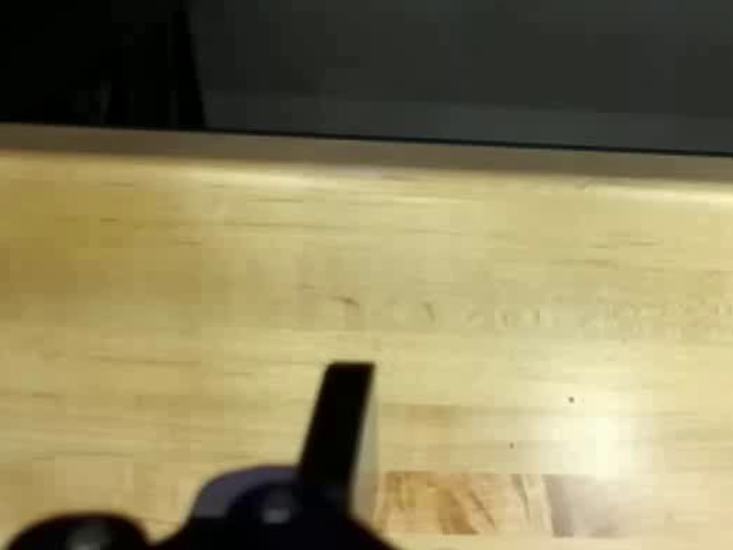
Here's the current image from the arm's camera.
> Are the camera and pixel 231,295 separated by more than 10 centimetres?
yes
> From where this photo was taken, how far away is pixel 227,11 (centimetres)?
130.6 centimetres
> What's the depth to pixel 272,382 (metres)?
0.344 metres
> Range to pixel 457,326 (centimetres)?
33.3 centimetres
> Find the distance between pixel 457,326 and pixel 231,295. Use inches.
2.8 inches
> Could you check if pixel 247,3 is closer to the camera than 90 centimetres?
no
